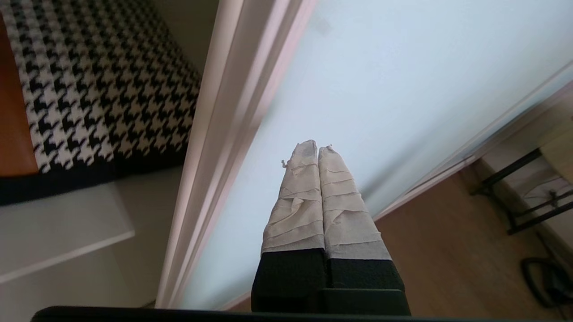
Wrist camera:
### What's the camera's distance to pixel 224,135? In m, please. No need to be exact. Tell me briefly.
Measured from the camera, pixel 224,135 is 0.18 m away.

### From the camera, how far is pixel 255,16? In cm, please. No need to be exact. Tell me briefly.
From the lens, pixel 255,16 is about 13 cm away.

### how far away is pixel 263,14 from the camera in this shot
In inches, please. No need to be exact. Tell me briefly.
The distance between the lens and pixel 263,14 is 5 in.

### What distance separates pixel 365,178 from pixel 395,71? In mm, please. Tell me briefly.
The Euclidean distance from pixel 365,178 to pixel 395,71 measures 239 mm.

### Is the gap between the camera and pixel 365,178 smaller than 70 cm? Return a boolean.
True

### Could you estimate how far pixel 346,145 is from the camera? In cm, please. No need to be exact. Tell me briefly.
Looking through the camera, pixel 346,145 is about 30 cm away.

